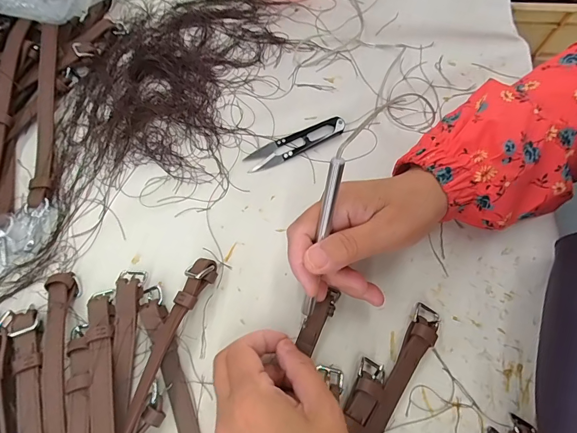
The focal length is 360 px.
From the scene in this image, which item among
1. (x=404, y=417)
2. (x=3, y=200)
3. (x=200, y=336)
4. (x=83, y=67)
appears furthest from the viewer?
(x=83, y=67)

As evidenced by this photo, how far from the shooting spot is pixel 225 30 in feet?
1.296

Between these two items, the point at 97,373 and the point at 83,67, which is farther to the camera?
the point at 83,67

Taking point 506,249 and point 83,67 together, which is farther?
point 83,67

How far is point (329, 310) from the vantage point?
284 mm

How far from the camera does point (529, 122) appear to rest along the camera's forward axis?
260mm

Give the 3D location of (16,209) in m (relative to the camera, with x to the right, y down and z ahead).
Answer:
(-0.258, -0.006, 0.339)

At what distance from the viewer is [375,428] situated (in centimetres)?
25.1

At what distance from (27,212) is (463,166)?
377 millimetres

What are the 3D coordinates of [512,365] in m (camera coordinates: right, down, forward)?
(0.170, 0.113, 0.270)

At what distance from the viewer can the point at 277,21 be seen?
39.5 centimetres

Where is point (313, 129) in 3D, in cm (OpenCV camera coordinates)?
(2.5, -8.6, 35.3)

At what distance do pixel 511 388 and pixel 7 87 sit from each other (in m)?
0.520

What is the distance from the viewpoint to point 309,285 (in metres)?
0.240

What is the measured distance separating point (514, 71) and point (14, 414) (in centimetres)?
53.5

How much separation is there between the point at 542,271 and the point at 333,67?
277 millimetres

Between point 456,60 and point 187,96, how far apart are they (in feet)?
0.935

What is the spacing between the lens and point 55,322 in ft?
0.939

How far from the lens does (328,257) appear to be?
228mm

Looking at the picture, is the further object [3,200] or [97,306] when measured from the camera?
[3,200]

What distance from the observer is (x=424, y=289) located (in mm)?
298

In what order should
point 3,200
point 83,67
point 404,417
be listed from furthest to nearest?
point 83,67 → point 3,200 → point 404,417

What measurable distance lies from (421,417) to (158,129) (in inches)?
13.54
